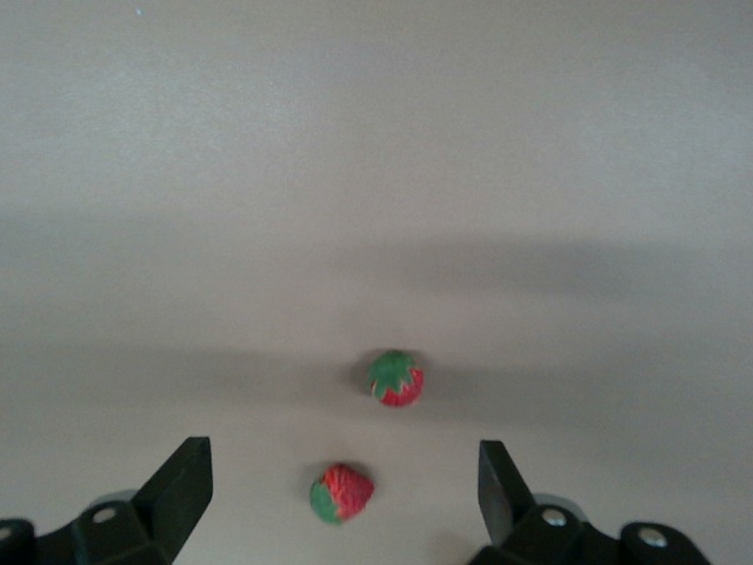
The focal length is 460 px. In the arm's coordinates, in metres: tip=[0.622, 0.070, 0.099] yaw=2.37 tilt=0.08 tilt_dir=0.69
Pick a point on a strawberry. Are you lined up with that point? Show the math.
Strawberry: pixel (395, 377)
Where the gripper would land: (360, 352)
Gap right in the image: about 0.020 m
Gap up in the image: about -0.007 m
Image right, in the arm's axes = (cos(yaw), sin(yaw)) = (cos(2.37), sin(2.37)) = (-0.717, 0.697)
Image up, in the arm's axes = (-sin(yaw), cos(yaw)) = (-0.697, -0.717)
Move = gap right * image right + gap up * image up = 0.020 * (-0.717, 0.697) + (-0.007) * (-0.697, -0.717) = (-0.009, 0.019) m
Goal = tip + move = (0.622, 0.070) + (-0.009, 0.019) = (0.613, 0.089) m
Distance to move = sqrt((-0.009)^2 + 0.019^2) = 0.021 m
Lined up (within 0.02 m)? 0.021 >= 0.02, so no
